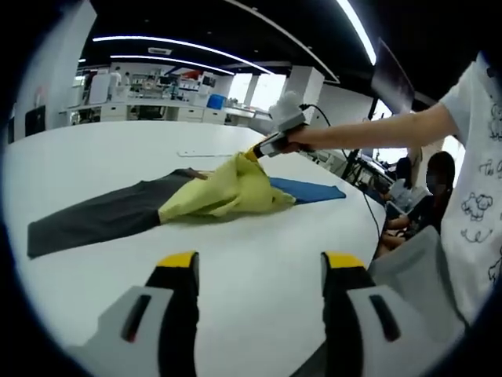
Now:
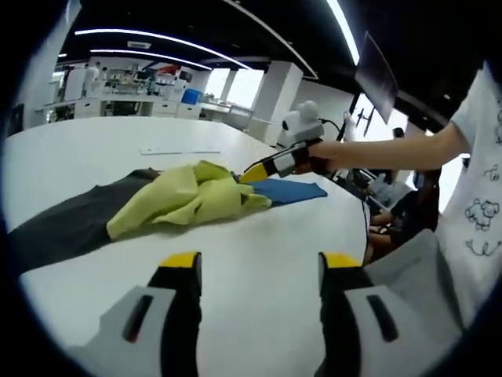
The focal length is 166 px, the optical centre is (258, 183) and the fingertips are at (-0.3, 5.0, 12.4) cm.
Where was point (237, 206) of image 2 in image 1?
[268, 203]
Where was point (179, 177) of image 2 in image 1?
[220, 176]
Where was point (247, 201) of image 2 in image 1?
[276, 199]
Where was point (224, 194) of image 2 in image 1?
[259, 192]
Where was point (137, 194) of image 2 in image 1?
[182, 188]
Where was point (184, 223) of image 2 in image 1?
[224, 214]
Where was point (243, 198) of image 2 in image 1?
[274, 198]
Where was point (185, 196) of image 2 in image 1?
[226, 192]
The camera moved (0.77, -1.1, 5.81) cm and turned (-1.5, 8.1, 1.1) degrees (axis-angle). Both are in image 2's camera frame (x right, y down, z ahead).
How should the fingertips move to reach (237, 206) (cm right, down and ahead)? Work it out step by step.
In image 1: (268, 203)
Lens distortion: small
With the camera's turn undone = (268, 203) rotated by (1.5, -8.1, -1.1) degrees = (245, 199)
Disparity in x = 245 - 237 = 8 px, too small to triangulate
Depth ≈ 29.7 cm
Right of the camera = (x - centre x) · depth / focal length = (237 - 258) · 29.7 / 166 = -3.8 cm
Down from the camera = (y - centre y) · depth / focal length = (206 - 183) · 29.7 / 166 = 4.1 cm
From the fingertips = (right, down, depth) - fingertips = (-3.8, 4.1, 29.7) - (-0.3, 5.0, 12.4) = (-3.5, -0.9, 17.3) cm
Between the fingers? no
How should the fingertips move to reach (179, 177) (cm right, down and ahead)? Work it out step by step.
In image 1: (220, 176)
Lens distortion: too large to triangulate
Depth ≈ 25.3 cm
Right of the camera ≈ -13.2 cm
Down from the camera ≈ -1.0 cm
From the fingertips = (right, down, depth) - fingertips = (-13.2, -1.0, 25.3) - (-0.3, 5.0, 12.4) = (-12.9, -6.0, 12.9) cm
Between the fingers? no
